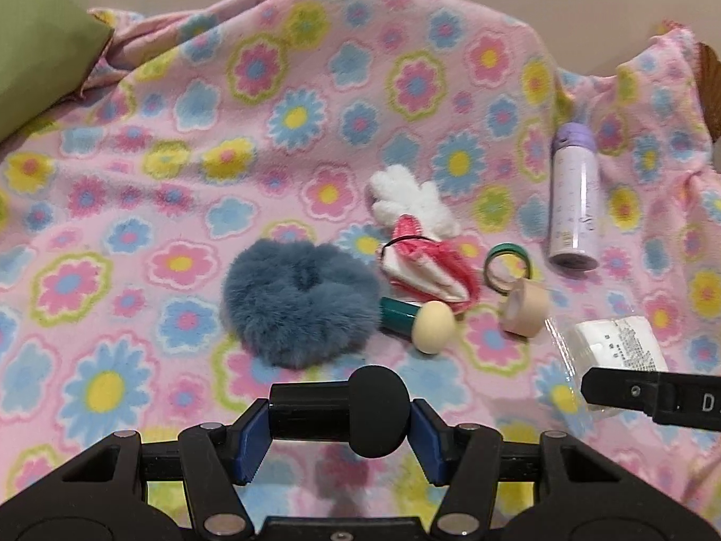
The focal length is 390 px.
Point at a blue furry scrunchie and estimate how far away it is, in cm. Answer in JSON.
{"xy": [300, 307], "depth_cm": 24.2}
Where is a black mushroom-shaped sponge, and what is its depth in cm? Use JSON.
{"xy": [377, 410], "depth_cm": 14.1}
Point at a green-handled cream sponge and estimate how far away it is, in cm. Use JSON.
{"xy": [419, 323], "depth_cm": 27.2}
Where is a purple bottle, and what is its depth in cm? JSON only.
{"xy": [573, 198], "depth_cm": 38.9}
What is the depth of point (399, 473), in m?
0.21
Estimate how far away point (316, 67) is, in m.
0.36
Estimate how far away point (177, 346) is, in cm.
24.1
